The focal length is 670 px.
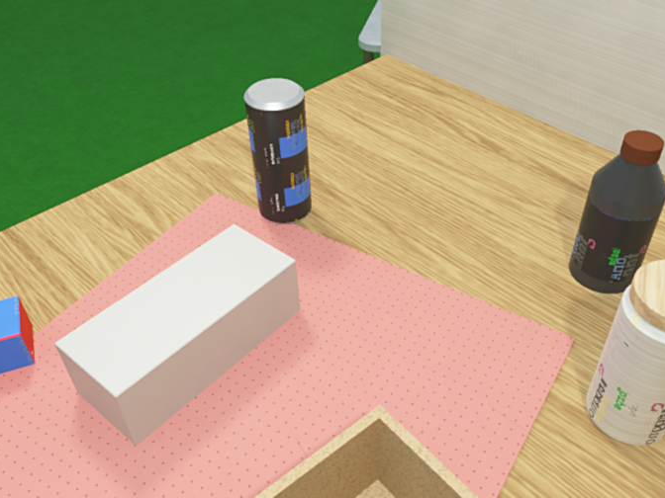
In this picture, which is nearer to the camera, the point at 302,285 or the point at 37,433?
the point at 37,433

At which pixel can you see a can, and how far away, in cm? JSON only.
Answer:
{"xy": [279, 149], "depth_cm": 60.1}

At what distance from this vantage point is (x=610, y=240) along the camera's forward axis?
544 mm

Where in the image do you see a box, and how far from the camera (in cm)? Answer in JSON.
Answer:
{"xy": [180, 331], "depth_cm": 48.3}

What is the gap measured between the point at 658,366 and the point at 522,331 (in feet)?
0.486

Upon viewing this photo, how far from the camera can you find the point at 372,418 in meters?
0.404

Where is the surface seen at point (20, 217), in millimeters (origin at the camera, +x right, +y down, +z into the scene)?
(-886, -89, 1943)

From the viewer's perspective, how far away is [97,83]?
2540mm

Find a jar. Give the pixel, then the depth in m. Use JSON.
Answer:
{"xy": [656, 350], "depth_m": 0.401}

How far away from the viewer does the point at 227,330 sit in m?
0.506

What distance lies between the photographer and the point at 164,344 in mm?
475

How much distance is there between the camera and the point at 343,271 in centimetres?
61.0

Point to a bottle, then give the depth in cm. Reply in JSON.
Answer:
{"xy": [619, 215], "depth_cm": 52.6}

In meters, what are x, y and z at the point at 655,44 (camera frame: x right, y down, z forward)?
(0.319, -0.202, 0.652)

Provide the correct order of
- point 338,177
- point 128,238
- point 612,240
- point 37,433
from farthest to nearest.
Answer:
1. point 338,177
2. point 128,238
3. point 612,240
4. point 37,433

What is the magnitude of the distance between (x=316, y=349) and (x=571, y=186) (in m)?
0.342

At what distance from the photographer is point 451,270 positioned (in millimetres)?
610

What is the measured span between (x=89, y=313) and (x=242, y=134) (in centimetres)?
30.2

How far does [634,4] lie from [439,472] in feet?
1.689

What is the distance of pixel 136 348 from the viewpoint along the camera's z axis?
473mm

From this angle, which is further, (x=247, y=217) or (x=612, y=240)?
(x=247, y=217)
